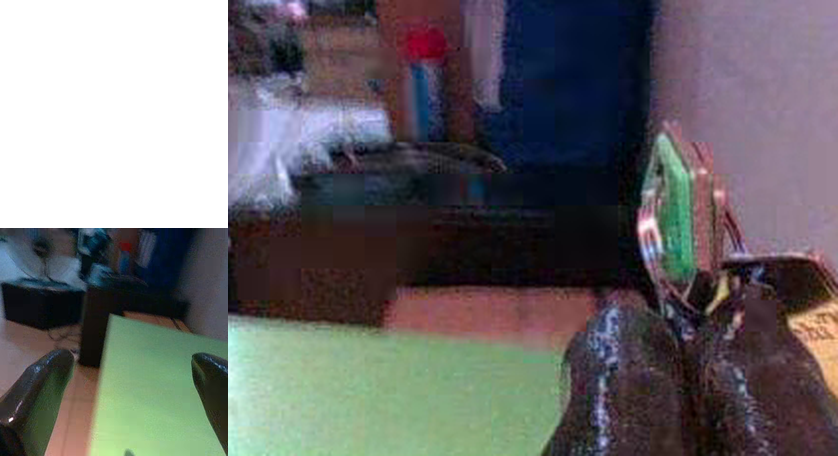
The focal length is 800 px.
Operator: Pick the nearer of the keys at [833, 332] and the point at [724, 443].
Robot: The point at [724, 443].
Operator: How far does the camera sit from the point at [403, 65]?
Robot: 1227 mm.
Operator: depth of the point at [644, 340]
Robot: 84 mm.
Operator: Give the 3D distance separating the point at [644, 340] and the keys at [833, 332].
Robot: 36 mm.
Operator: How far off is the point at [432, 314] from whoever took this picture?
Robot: 902 mm.
